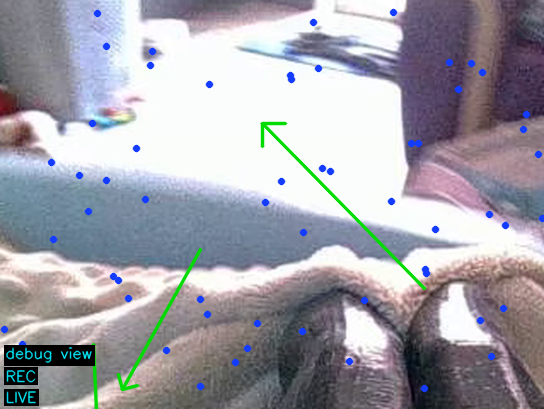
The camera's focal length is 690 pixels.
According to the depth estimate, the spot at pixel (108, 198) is 35 centimetres from the camera.
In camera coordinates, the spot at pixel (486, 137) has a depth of 125 centimetres.
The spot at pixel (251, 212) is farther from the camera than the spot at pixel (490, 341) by 26 centimetres.
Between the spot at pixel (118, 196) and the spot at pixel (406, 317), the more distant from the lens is the spot at pixel (118, 196).
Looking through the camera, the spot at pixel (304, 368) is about 8 centimetres away.
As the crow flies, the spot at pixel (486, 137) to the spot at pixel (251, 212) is 101 centimetres.
